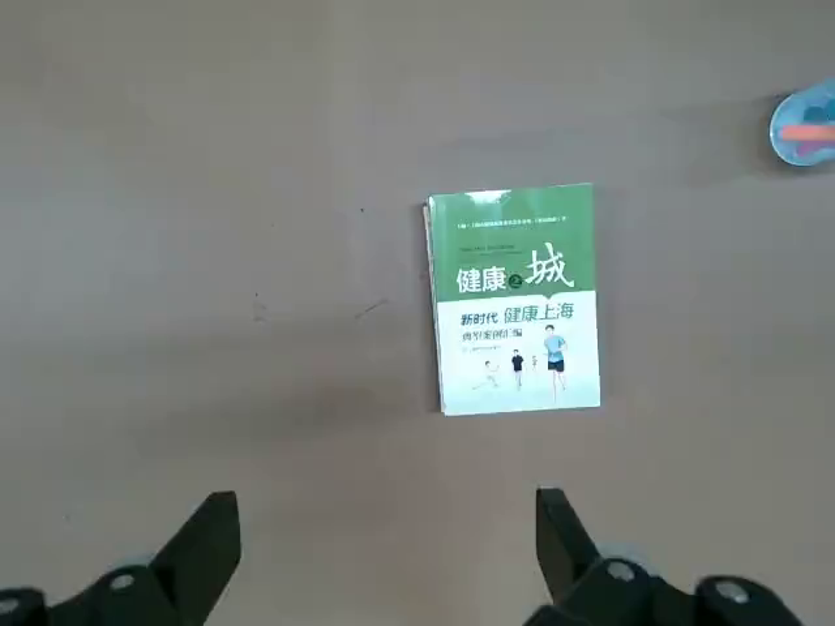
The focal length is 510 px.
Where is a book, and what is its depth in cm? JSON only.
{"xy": [512, 251], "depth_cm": 53.7}
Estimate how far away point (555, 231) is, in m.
0.534
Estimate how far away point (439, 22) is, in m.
0.550
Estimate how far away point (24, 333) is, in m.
0.586
